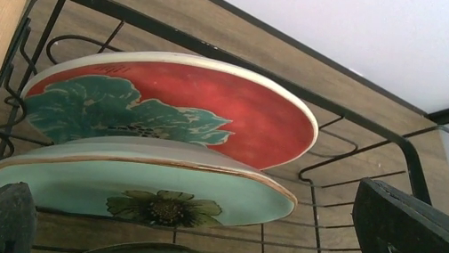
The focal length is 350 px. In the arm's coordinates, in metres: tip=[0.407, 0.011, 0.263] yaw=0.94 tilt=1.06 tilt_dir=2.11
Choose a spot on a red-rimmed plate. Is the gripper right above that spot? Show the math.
Red-rimmed plate: pixel (180, 97)
Where the gripper would land: (17, 245)
Error right in the image ≈ 0.062 m
Error up in the image ≈ 0.090 m
Image right, in the arm's axes = (cos(yaw), sin(yaw)) = (cos(0.94), sin(0.94)) = (0.590, 0.808)
Image up, in the arm's axes = (-sin(yaw), cos(yaw)) = (-0.808, 0.590)
Move = error right · image right + error up · image up = 0.062 · (0.590, 0.808) + 0.090 · (-0.808, 0.590) = (-0.036, 0.103) m
Target = tip + move = (0.407, 0.011) + (-0.036, 0.103) = (0.371, 0.114) m
Length of the move = √((-0.036)² + 0.103²) = 0.109 m
Lined up (within 0.02 m)? 0.109 ≥ 0.02, so no
